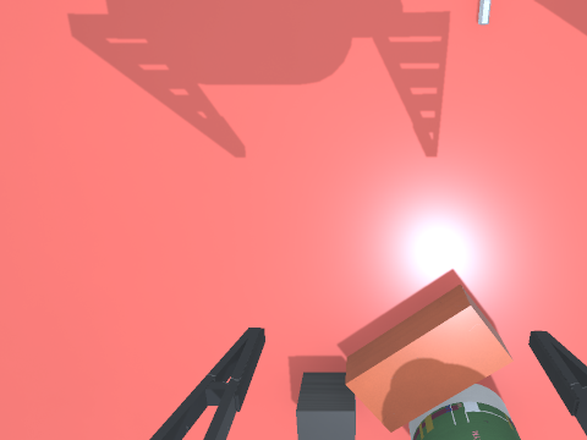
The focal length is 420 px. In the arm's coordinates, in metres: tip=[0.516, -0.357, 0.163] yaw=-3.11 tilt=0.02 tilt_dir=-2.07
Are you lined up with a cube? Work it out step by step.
Cube: pixel (325, 407)
Where the gripper would land: (381, 233)
Error right in the picture ≈ -0.028 m
Error up in the picture ≈ -0.081 m
Picture right, in the arm's axes = (cos(yaw), sin(yaw)) = (cos(-3.11), sin(-3.11)) = (-1.000, -0.032)
Picture up, in the arm's axes = (-sin(yaw), cos(yaw)) = (0.032, -1.000)
Move = error right × picture right + error up × picture up = -0.028 × (-1.000, -0.032) + (-0.081) × (0.032, -1.000) = (0.025, 0.082) m
New position = tip + move = (0.516, -0.357) + (0.025, 0.082) = (0.541, -0.275) m
Distance to move = √(0.025² + 0.082²) = 0.086 m
Lined up (within 0.02 m)? 0.086 ≥ 0.02, so no
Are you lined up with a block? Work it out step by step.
Block: pixel (426, 359)
Where the gripper would land: (381, 233)
Error right in the picture ≈ 0.021 m
Error up in the picture ≈ -0.058 m
Picture right, in the arm's axes = (cos(yaw), sin(yaw)) = (cos(-3.11), sin(-3.11)) = (-1.000, -0.032)
Picture up, in the arm's axes = (-sin(yaw), cos(yaw)) = (0.032, -1.000)
Move = error right × picture right + error up × picture up = 0.021 × (-1.000, -0.032) + (-0.058) × (0.032, -1.000) = (-0.023, 0.057) m
New position = tip + move = (0.516, -0.357) + (-0.023, 0.057) = (0.493, -0.300) m
Distance to move = √((-0.023)² + 0.057²) = 0.061 m
Lined up (within 0.02 m)? 0.061 ≥ 0.02, so no
